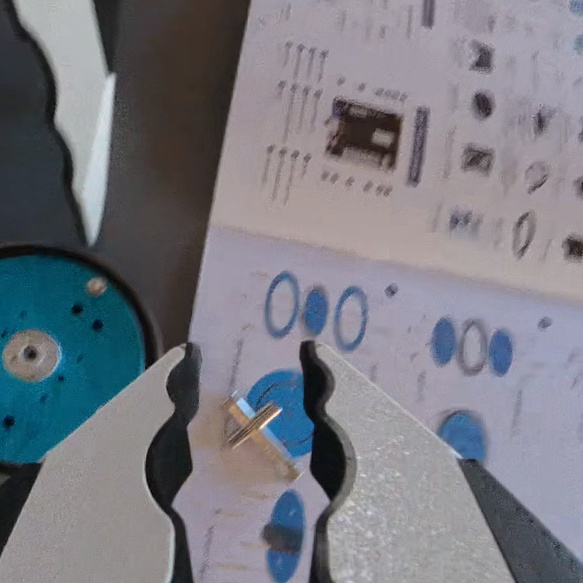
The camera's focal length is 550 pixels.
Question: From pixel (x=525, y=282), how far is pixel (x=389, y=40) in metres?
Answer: Approximately 0.138 metres

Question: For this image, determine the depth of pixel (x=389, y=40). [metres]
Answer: Approximately 0.309 metres

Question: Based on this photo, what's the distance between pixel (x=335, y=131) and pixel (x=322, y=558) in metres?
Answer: Approximately 0.235 metres

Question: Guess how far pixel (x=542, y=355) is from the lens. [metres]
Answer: Approximately 0.277 metres

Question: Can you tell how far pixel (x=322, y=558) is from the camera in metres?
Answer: Approximately 0.071 metres

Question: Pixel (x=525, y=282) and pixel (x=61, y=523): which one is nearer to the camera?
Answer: Pixel (x=61, y=523)

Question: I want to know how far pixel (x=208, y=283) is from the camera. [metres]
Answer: Approximately 0.252 metres

